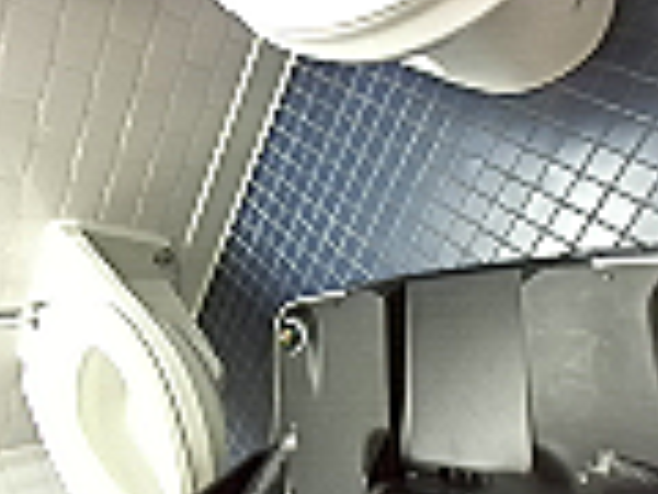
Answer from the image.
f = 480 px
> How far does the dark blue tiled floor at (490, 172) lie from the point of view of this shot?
823mm
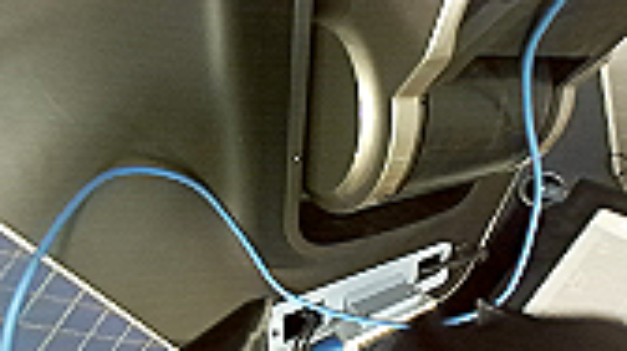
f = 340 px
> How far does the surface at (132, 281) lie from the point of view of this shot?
206mm
